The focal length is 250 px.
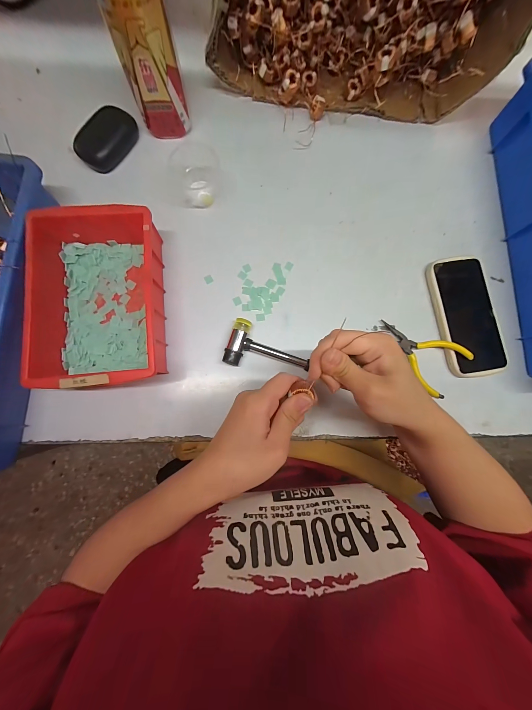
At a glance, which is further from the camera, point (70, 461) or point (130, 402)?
point (70, 461)

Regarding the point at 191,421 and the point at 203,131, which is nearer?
the point at 191,421

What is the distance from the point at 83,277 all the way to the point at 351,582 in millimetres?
422

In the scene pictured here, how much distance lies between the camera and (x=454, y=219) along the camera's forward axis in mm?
376

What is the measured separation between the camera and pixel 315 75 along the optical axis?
1.182 feet

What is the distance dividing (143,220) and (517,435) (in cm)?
54.5

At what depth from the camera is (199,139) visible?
1.176 feet

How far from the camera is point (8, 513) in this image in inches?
32.96

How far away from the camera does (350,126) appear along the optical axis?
37.9 cm

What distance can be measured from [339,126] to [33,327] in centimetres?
49.5

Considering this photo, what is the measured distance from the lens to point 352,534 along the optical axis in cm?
19.7

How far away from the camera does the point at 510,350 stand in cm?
34.2

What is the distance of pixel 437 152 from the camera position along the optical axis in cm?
37.7

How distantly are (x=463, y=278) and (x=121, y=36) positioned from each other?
19.38 inches

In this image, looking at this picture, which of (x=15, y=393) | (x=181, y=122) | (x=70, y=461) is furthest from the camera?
(x=70, y=461)

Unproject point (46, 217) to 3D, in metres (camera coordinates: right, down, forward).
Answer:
(-0.242, -0.151, 0.273)

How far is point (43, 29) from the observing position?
0.39m

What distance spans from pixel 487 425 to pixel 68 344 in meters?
0.55

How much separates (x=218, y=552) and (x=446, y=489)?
225 millimetres

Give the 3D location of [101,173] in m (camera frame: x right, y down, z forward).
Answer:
(-0.227, -0.251, 0.341)

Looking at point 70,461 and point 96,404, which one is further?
point 70,461

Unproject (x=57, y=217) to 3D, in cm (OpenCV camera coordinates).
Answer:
(-23.4, -15.4, 27.8)

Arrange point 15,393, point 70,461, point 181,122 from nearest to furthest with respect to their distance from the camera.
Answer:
point 15,393, point 181,122, point 70,461
